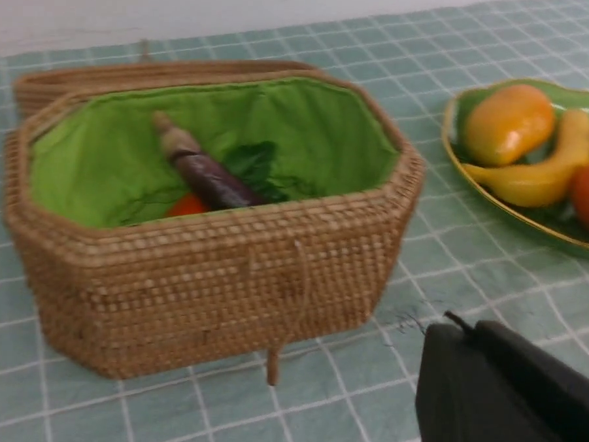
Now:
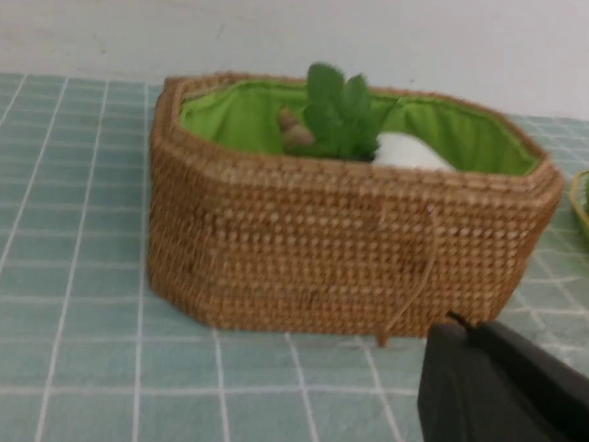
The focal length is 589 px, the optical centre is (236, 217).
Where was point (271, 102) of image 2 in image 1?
[131, 112]
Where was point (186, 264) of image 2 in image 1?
[76, 331]
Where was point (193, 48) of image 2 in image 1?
[46, 17]
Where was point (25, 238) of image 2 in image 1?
out of view
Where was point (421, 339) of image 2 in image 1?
[315, 334]
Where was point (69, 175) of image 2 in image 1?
out of view
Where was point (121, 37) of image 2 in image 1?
out of view
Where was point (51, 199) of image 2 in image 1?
out of view
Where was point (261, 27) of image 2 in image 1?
out of view
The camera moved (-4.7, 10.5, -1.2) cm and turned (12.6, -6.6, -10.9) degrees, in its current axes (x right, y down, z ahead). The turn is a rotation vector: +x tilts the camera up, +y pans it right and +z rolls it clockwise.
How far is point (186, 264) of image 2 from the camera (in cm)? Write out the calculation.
Same point in image 1: (76, 331)
Lens distortion: small
Corrected for the turn = (76, 331) rotated by (-12.6, 6.6, 10.9) degrees = (107, 440)
Disparity in y = 440 - 264 = 176 px
Pixels from centre = 440 - 217 = 223 px
Depth = (focal length × move down - pixels from centre × move ahead) / disparity = (589 × 10.5 - 223 × (-1.2)) / 176 = (6184.5 - (-267.6)) / 176 = 6452.1 / 176 = 36.7 cm
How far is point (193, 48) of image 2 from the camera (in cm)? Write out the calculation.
Same point in image 1: (46, 17)
Lens distortion: small
Corrected for the turn = (46, 17) rotated by (-12.6, 6.6, 10.9) degrees = (152, 133)
Disparity in y = 133 - 48 = 85 px
Pixels from centre = 133 - 217 = -84 px
Depth = (focal length × move down - pixels from centre × move ahead) / disparity = (589 × 10.5 - (-84) × (-1.2)) / 85 = (6184.5 - 100.8) / 85 = 6083.7 / 85 = 71.6 cm
